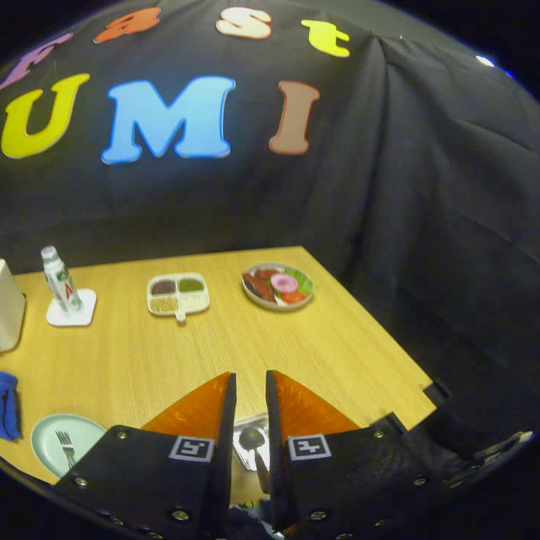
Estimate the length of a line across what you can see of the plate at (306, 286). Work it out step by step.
Actual size ≈ 20.7 cm
Edge pixels: (241, 280), (314, 292)
Size in the image = sqrt((314 - 241)^2 + (292 - 280)^2) = 74 px
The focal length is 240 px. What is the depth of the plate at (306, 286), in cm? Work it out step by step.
Distance from the camera = focal length * actual size / size in the image = 240 * 20.7 / 74 = 67.1 cm
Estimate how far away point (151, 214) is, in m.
0.593
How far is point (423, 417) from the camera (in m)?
0.308
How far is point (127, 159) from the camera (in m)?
0.475
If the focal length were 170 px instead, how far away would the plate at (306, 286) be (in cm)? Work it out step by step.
Distance from the camera = focal length * actual size / size in the image = 170 * 20.7 / 74 = 47.6 cm
